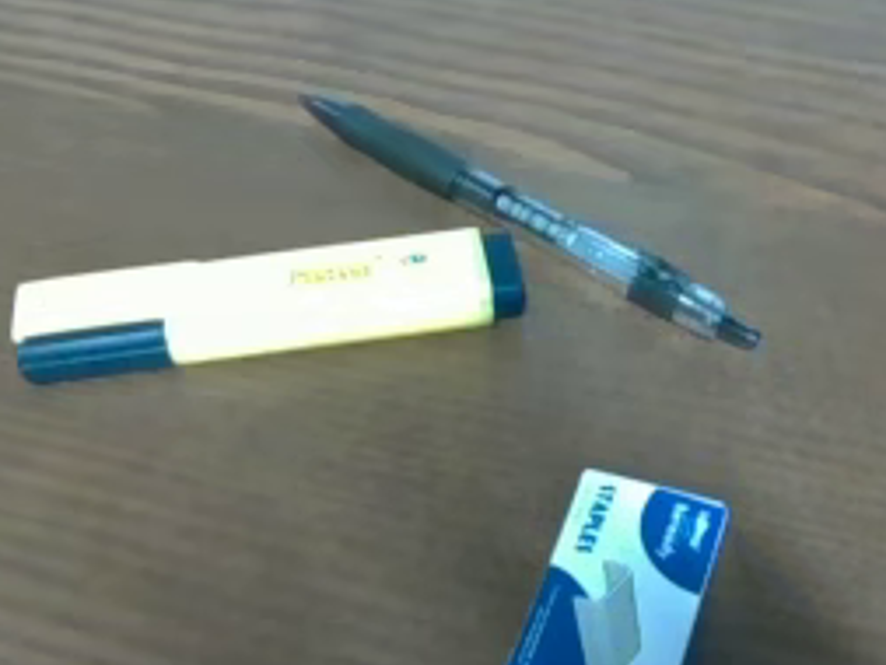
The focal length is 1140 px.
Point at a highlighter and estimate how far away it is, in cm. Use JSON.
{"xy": [183, 313], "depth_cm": 25.9}
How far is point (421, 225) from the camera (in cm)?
29.8
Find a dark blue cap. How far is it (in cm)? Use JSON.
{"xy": [106, 351], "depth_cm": 25.6}
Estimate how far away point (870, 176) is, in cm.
31.3
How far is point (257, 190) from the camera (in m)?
0.305
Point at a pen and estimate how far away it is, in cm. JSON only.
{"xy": [656, 285], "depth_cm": 27.9}
